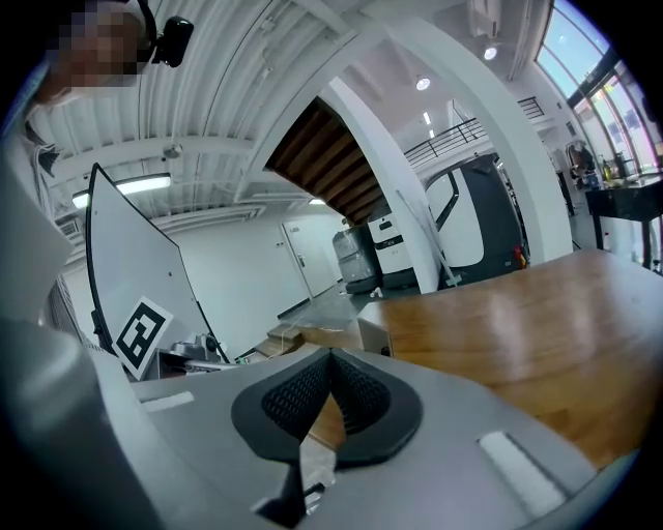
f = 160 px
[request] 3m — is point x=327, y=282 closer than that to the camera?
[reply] No.
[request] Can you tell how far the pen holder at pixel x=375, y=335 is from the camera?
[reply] 0.21m.
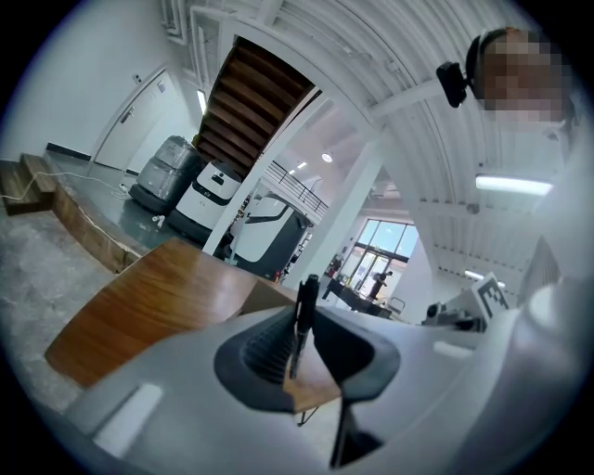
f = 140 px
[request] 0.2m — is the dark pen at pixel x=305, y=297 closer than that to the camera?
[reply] Yes.
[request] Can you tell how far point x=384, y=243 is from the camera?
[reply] 6.59m.
